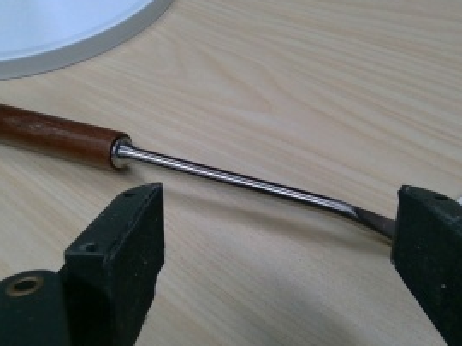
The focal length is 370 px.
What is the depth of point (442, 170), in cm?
16.4
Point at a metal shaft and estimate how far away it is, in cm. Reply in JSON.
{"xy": [125, 151], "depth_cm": 16.3}
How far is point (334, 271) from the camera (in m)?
0.14
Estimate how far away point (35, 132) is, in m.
0.17
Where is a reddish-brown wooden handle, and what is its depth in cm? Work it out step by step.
Location: (77, 141)
Edges: (10, 144), (19, 107)
Span in pixels = √((19 - 10)² + (144 - 107)²) = 38 px
True span ≈ 1.8 cm
Distance = focal length × true span / span in pixels = 370 × 1.8 / 38 = 17.5 cm
